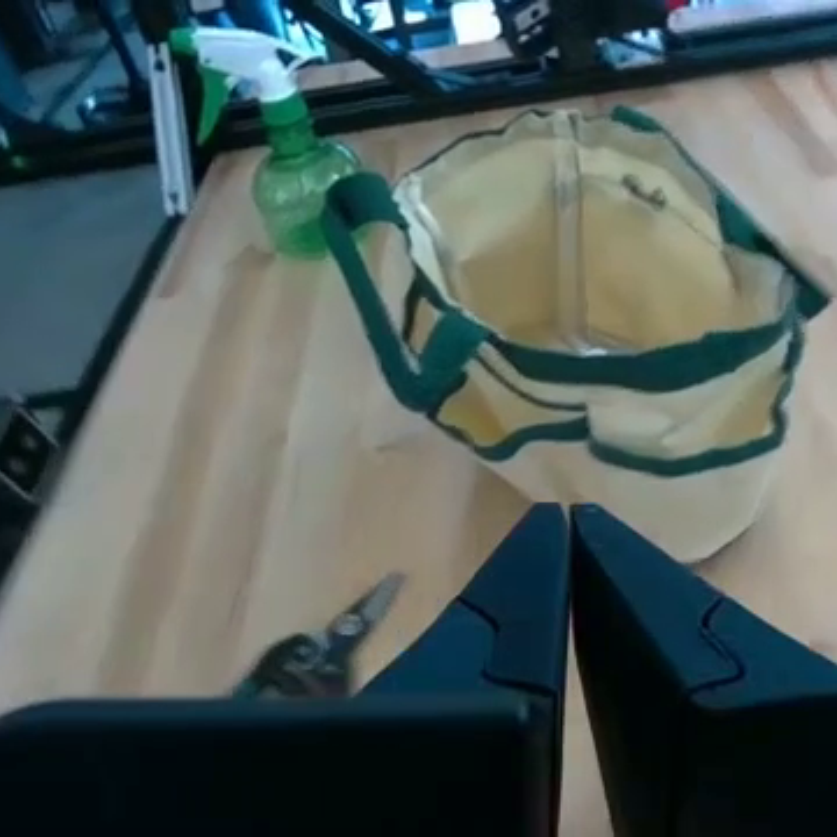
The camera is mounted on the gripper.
Q1. How much more forward travel do the fingers need to be level with the bag located at (587, 305)? Roughly is fine. Tell me briefly.
A1. About 0.34 metres, forward only.

Q2. Would you need to slide right to line up with the bag located at (587, 305)?
A2. Yes.

